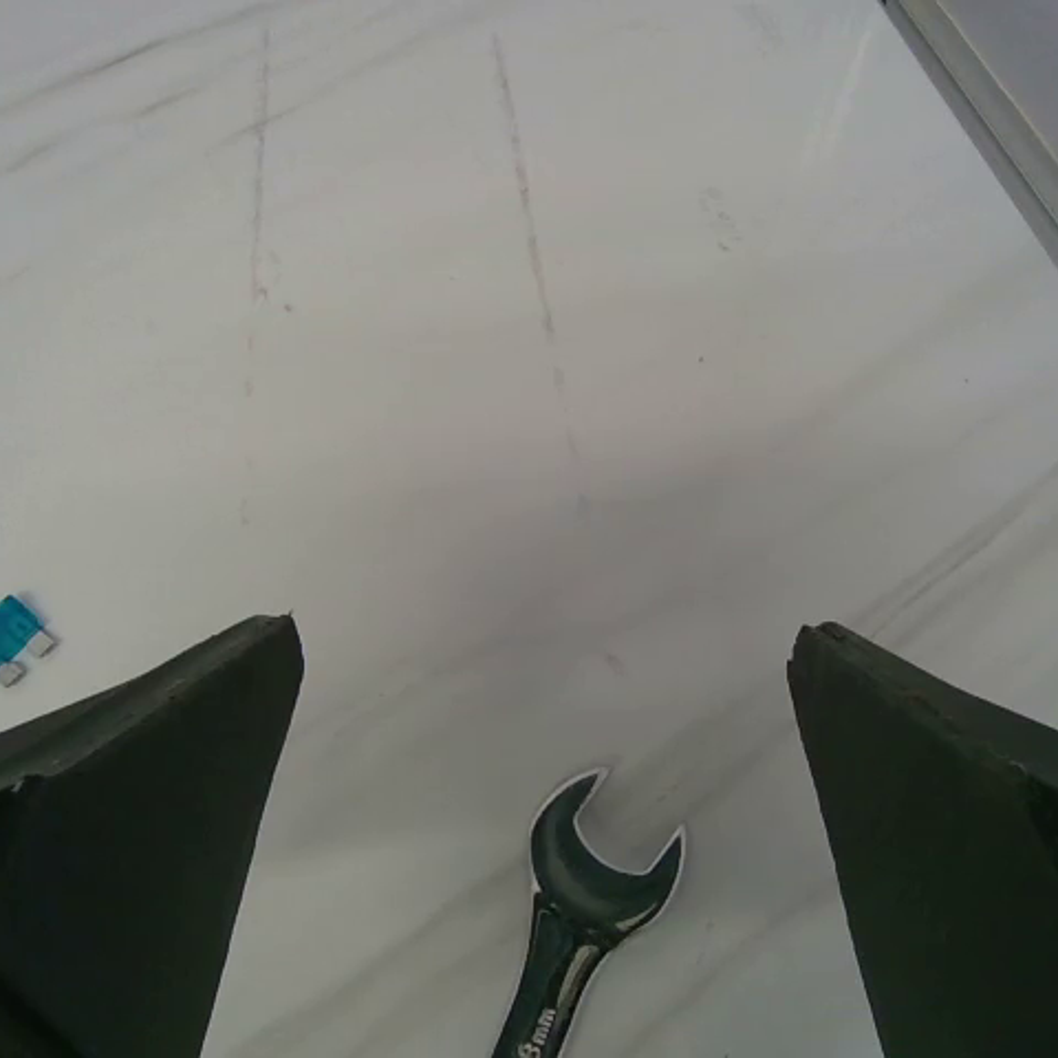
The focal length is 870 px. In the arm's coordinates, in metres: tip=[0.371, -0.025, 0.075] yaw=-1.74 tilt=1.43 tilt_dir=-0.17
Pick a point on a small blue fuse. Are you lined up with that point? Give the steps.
Small blue fuse: pixel (9, 629)
Spot straight below the gripper: (534, 758)
Offset right in the picture ≈ -0.133 m
Offset up in the picture ≈ 0.030 m
Picture right, in the arm's axes = (cos(yaw), sin(yaw)) = (cos(-1.74), sin(-1.74)) = (-0.168, -0.986)
Picture up, in the arm's axes = (-sin(yaw), cos(yaw)) = (0.986, -0.168)
Move = offset right · picture right + offset up · picture up = -0.133 · (-0.168, -0.986) + 0.030 · (0.986, -0.168) = (0.052, 0.126) m
Goal = tip + move = (0.371, -0.025) + (0.052, 0.126) = (0.423, 0.101) m
Distance to move = √(0.052² + 0.126²) = 0.136 m
Lined up (within 0.02 m)? 0.136 ≥ 0.02, so no
